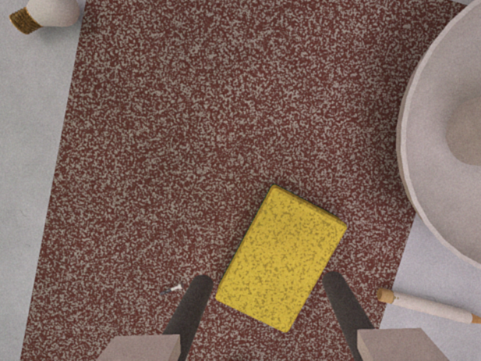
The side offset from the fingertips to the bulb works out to 5.7 inches left.
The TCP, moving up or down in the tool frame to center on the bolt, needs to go 1.6 inches down.
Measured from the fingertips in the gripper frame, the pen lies 5.3 inches right, 2.2 inches down and 2.7 inches forward.
